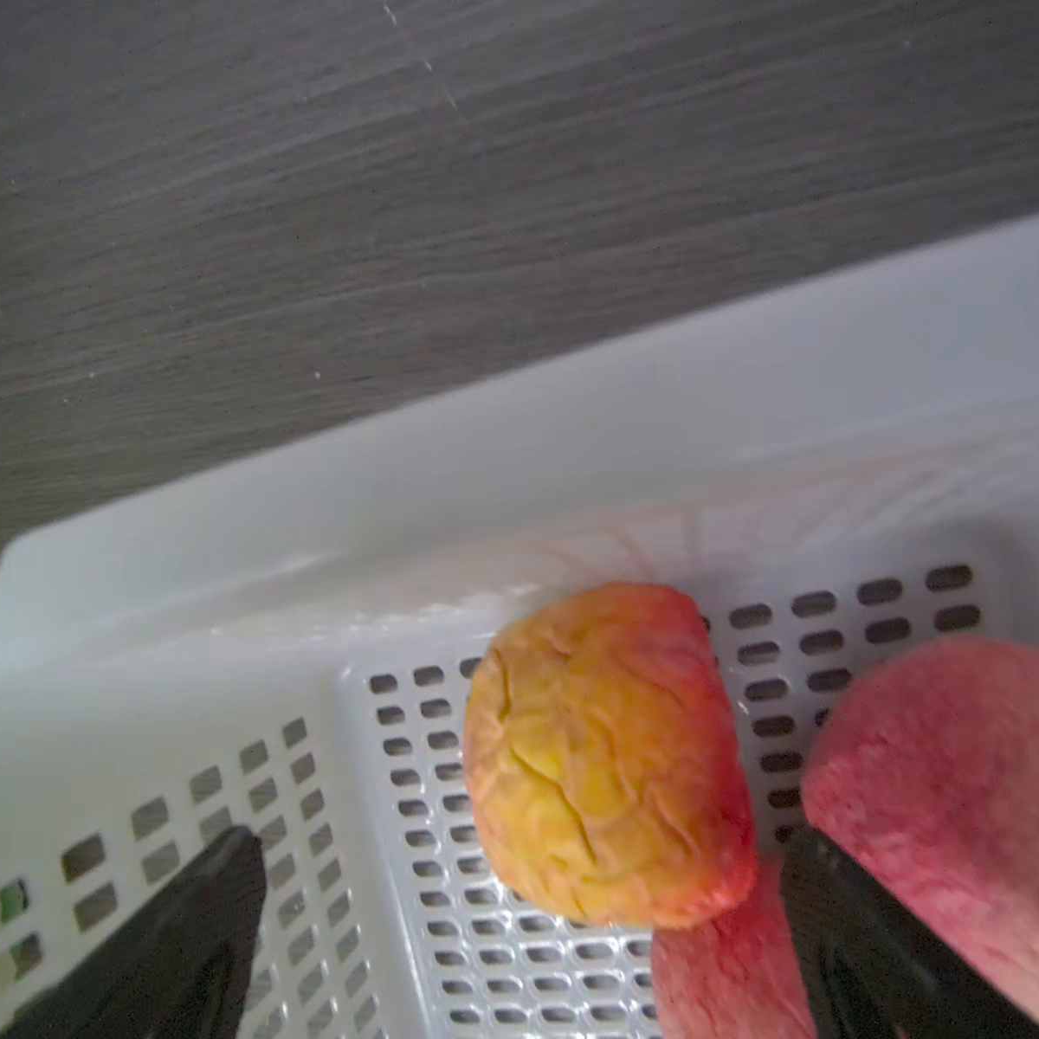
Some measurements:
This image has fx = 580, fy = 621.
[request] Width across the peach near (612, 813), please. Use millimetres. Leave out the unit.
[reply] 54
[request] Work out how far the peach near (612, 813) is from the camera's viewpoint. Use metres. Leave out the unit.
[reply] 0.105
